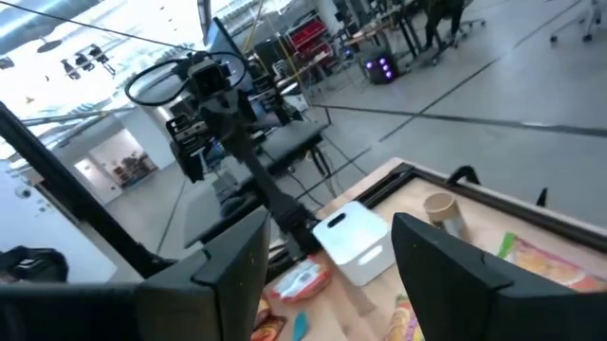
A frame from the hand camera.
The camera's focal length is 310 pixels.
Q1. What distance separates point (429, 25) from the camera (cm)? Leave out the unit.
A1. 438.8

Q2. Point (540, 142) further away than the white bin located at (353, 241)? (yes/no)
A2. Yes

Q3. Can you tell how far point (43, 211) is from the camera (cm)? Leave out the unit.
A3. 357.6

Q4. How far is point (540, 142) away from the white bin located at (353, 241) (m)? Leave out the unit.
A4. 1.997

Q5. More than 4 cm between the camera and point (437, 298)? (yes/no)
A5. Yes

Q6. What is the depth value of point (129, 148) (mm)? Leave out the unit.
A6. 4541

